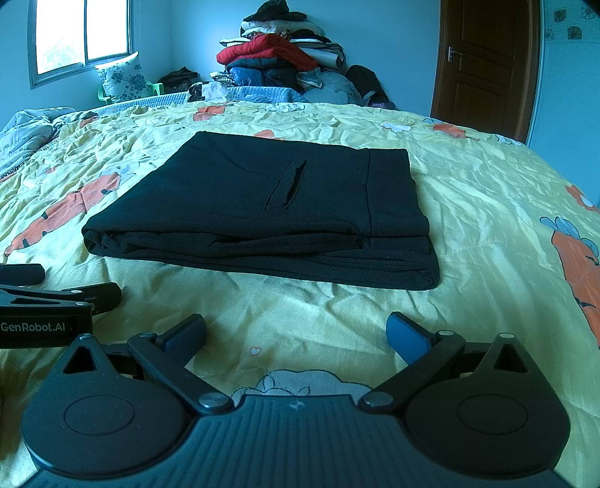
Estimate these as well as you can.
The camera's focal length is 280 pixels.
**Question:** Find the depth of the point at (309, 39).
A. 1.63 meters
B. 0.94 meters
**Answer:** A. 1.63 meters

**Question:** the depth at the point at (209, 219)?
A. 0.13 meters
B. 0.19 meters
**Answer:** B. 0.19 meters

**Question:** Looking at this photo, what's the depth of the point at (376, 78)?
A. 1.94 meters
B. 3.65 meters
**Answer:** A. 1.94 meters

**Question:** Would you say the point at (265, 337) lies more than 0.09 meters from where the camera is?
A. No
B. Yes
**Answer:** B. Yes

